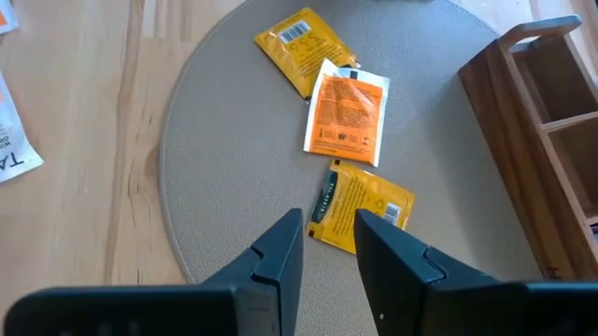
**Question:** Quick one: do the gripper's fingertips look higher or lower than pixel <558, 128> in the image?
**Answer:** lower

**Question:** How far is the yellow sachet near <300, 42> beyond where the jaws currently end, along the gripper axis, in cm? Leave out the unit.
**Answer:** 19.0

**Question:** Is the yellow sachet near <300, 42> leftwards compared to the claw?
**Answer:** yes

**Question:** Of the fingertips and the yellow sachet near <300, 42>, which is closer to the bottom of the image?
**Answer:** the fingertips

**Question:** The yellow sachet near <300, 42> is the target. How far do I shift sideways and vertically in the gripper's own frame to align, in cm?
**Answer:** left 1.4, up 6.7

